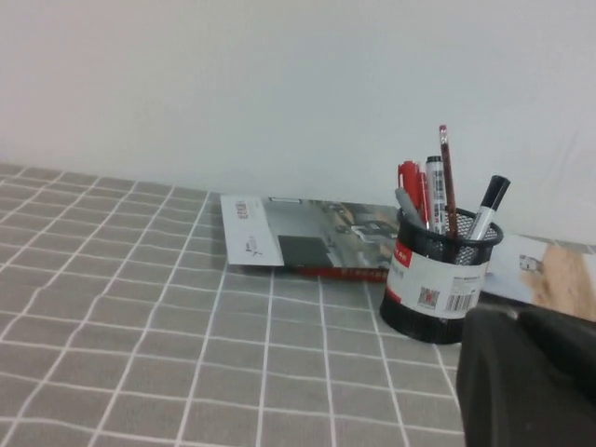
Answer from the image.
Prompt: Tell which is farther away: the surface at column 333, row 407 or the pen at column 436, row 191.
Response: The pen at column 436, row 191 is more distant.

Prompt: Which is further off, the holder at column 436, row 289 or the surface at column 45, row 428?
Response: The holder at column 436, row 289, it's more distant.

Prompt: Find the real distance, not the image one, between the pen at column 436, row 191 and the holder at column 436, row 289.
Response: Roughly 9.4 cm.

